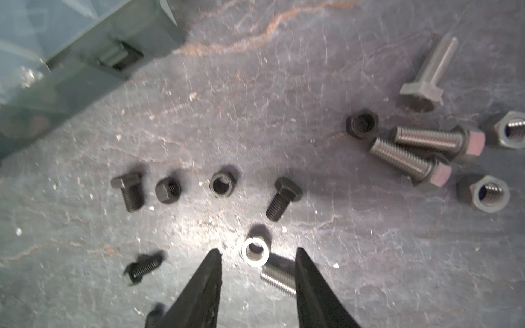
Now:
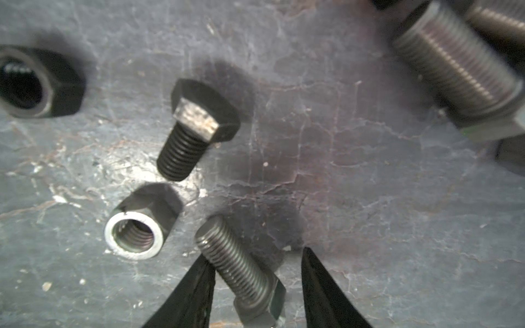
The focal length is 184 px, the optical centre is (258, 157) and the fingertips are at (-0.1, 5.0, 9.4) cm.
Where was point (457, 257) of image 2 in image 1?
[468, 276]
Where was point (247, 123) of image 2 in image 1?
[305, 192]
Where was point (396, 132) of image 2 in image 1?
[386, 191]
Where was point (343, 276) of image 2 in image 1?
[380, 290]
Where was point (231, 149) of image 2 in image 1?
[297, 205]
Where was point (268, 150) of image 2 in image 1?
[316, 204]
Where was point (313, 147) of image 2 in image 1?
[340, 201]
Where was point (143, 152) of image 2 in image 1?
[257, 209]
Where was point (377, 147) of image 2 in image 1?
[377, 199]
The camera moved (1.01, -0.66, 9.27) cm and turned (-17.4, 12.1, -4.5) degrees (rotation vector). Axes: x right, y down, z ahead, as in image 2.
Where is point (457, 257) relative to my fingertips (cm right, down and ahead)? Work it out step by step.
Same point in image 1: (468, 276)
Lens distortion: small
Corrected for the turn = (468, 276) rotated by (17.4, -12.1, 4.5) degrees = (372, 206)
Disparity in x = 372 - 457 = -85 px
Pixels from centre = 372 - 258 = 114 px
Depth = (focal length · move right - pixels from centre · move ahead) / disparity = (184 · 1.01 - 114 · 9.27) / (-85) = (185.84 - 1056.78) / (-85) = -870.94 / (-85) = 10.2 cm
Right of the camera ≈ 11.1 cm
Down from the camera ≈ 5.2 cm
Offset = (right, down, depth) - fingertips = (11.1, 5.2, 10.2) - (-0.1, 5.0, 9.4) = (11.2, 0.2, 0.8) cm
Between the fingers? no
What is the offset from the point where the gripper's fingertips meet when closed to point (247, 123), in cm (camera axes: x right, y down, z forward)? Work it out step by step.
Same point in image 1: (305, 192)
Lens distortion: small
Corrected for the turn = (305, 192) rotated by (17.4, -12.1, 4.5) degrees = (264, 137)
Disparity in x = 264 - 247 = 17 px
Pixels from centre = 264 - 258 = 6 px
Depth = (focal length · move right - pixels from centre · move ahead) / disparity = (184 · 1.01 - 6 · 9.27) / 17 = (185.84 - 55.62) / 17 = 130.22 / 17 = 7.7 cm
Right of the camera = (x - centre x) · depth / focal length = (247 - 258) · 7.7 / 184 = -0.5 cm
Down from the camera = (y - centre y) · depth / focal length = (123 - 157) · 7.7 / 184 = -1.4 cm
Offset = (right, down, depth) - fingertips = (-0.5, -1.4, 7.7) - (-0.1, 5.0, 9.4) = (-0.4, -6.4, -1.7) cm
Between the fingers? no
